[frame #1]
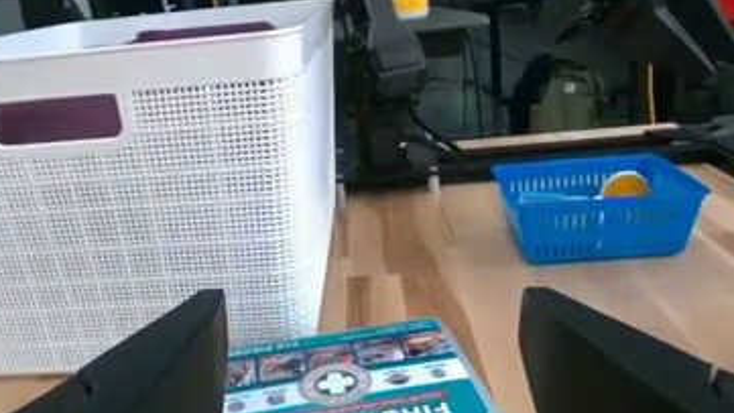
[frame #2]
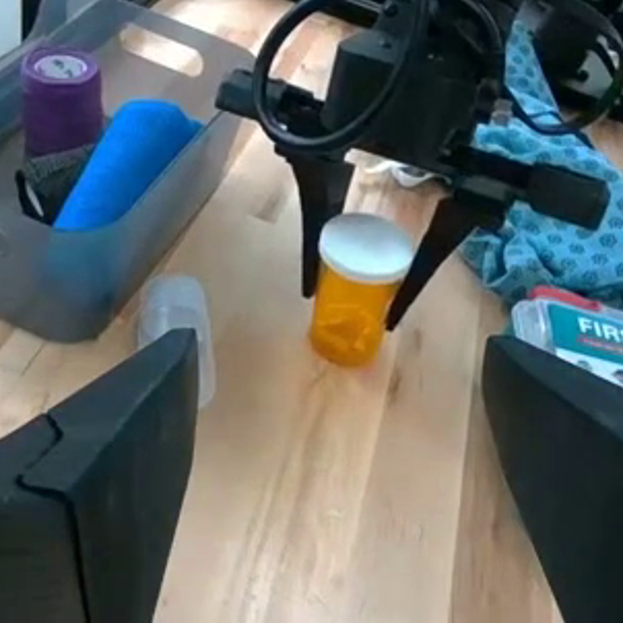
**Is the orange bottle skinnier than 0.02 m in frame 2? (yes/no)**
no

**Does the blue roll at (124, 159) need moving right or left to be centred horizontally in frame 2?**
right

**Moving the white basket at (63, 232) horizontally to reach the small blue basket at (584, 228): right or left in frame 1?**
right

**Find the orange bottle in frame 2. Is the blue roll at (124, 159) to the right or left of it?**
left

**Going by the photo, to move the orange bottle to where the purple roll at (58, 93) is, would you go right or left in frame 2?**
left

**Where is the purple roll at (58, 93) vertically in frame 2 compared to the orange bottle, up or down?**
up

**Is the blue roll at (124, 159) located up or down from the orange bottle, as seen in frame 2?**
up

